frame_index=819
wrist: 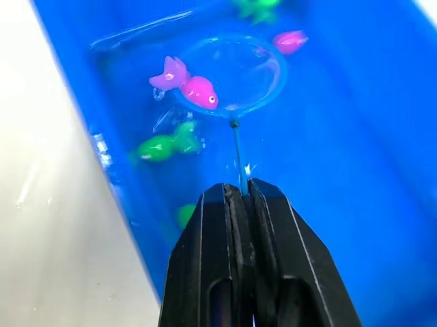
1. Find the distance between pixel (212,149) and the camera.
about 6.4 inches
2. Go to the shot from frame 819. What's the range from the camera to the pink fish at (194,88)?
about 6.7 inches
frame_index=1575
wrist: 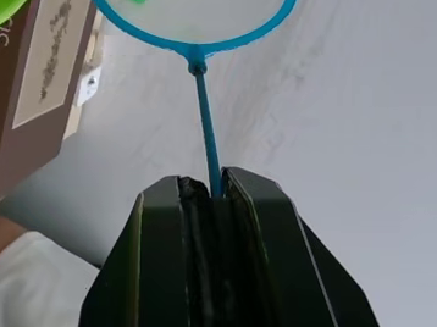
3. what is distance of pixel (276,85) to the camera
about 27.2 inches
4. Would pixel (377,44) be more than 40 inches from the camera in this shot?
no
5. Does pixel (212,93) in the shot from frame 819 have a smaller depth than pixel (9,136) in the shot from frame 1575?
yes
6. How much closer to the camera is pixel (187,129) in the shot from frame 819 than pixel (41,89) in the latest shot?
9.3 inches
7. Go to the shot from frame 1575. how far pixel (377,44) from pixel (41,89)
about 18.4 inches
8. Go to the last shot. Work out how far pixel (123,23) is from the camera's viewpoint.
about 6.5 inches
